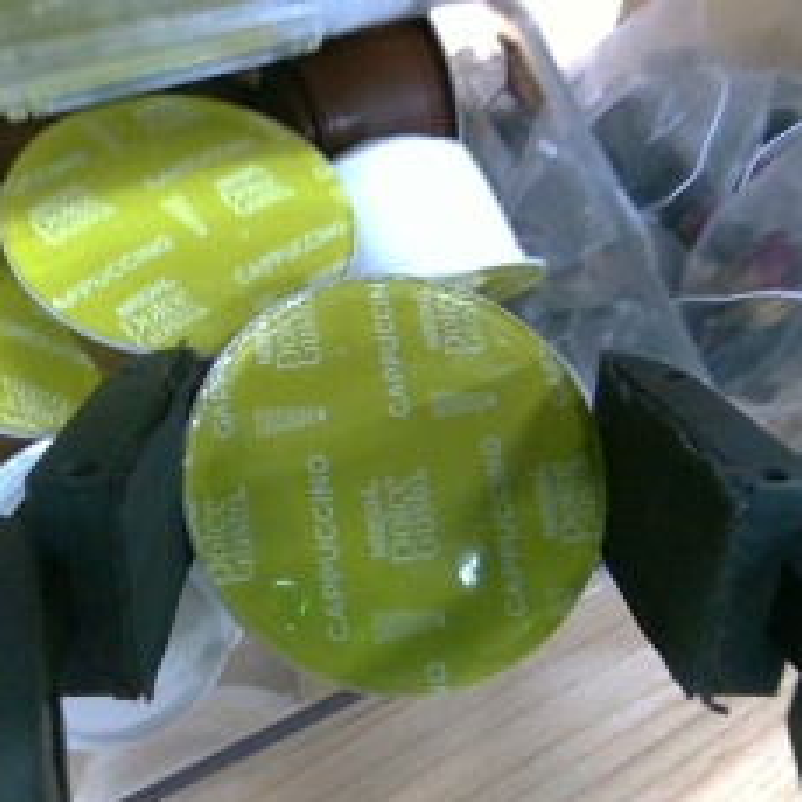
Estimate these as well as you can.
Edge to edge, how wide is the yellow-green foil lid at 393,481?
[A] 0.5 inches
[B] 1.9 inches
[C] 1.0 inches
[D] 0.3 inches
B
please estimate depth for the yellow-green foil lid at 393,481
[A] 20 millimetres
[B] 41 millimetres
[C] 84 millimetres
C
